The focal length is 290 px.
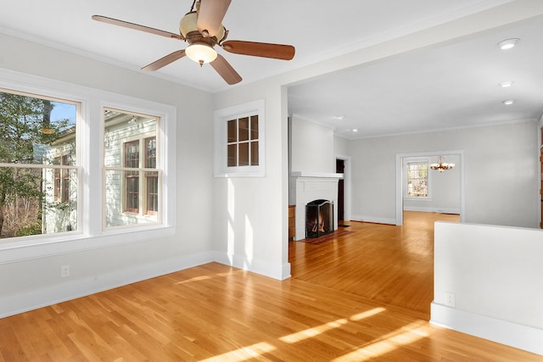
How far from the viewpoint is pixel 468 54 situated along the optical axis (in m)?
3.36

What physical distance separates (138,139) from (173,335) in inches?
103

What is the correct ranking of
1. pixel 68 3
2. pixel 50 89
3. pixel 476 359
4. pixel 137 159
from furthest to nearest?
pixel 137 159 → pixel 50 89 → pixel 68 3 → pixel 476 359

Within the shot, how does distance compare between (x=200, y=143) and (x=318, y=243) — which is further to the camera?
(x=318, y=243)

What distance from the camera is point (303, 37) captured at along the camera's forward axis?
3.00 m

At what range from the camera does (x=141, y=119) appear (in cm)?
398

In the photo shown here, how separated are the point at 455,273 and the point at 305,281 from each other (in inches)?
68.5

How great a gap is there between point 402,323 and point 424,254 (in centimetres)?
289

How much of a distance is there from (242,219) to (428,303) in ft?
8.32

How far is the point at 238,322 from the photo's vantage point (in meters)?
2.63

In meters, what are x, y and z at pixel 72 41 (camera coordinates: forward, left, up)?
(3.05, 2.12, 1.49)

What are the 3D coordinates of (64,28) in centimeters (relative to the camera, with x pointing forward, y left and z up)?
(281, 203, 150)

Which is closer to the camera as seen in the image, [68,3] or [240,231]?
[68,3]

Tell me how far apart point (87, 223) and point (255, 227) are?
2.06 meters

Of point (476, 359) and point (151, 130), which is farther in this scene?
point (151, 130)

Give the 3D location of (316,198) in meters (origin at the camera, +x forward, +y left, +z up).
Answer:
(7.03, -1.11, -0.44)

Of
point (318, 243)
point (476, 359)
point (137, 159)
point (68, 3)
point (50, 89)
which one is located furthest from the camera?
point (318, 243)

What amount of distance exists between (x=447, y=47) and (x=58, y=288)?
4986mm

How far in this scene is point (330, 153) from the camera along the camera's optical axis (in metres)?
7.82

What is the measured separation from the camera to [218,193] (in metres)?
4.61

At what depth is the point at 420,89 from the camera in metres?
4.56

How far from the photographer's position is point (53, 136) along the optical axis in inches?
124

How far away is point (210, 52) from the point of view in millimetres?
1897
